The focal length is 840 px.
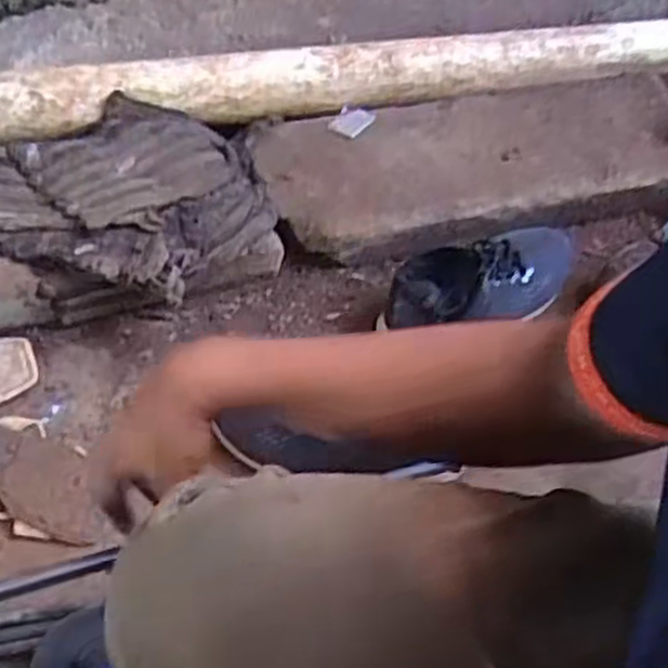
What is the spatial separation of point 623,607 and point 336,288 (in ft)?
2.309

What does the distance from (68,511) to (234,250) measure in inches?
13.54

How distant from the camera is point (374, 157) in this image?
1069mm

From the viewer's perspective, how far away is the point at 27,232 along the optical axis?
955mm

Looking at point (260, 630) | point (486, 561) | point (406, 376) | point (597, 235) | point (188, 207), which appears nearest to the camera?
point (260, 630)

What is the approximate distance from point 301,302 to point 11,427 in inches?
14.31

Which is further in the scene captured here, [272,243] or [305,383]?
[272,243]

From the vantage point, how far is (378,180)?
1046 mm

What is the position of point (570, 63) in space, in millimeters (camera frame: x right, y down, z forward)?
(321, -367, 1169)

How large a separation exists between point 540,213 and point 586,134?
0.135 m

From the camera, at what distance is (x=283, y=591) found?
1.081 ft

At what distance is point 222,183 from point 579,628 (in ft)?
2.513

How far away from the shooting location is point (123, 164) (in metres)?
1.009

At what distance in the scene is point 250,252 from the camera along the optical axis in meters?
0.988

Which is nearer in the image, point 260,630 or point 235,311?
point 260,630

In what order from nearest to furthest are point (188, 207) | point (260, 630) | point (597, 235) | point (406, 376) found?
point (260, 630)
point (406, 376)
point (188, 207)
point (597, 235)

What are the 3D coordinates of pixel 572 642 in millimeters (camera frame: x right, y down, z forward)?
(104, 134, 363)

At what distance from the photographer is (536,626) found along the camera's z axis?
363 mm

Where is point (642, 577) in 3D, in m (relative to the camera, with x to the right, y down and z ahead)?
(0.145, 0.115, 0.394)

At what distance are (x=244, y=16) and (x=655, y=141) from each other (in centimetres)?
56.6

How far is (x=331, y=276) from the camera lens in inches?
41.14

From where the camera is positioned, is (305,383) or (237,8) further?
(237,8)

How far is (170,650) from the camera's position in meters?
0.320
